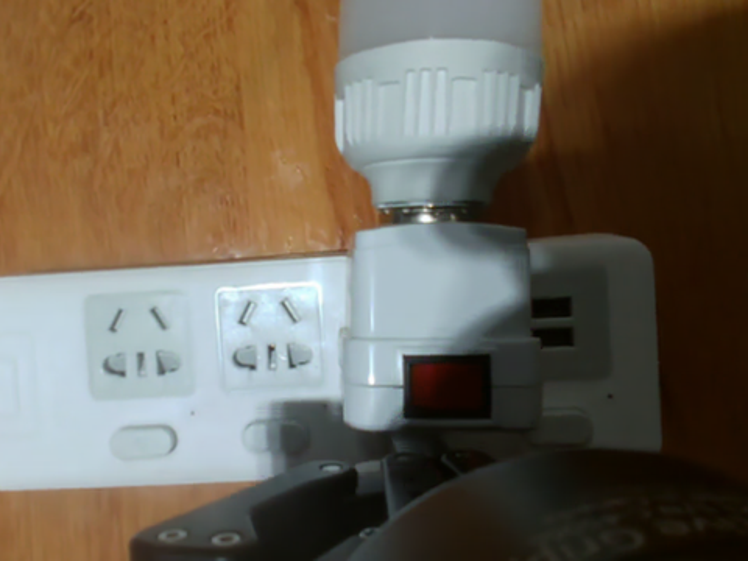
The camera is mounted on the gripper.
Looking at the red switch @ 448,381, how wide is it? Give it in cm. Around 2 centimetres across.
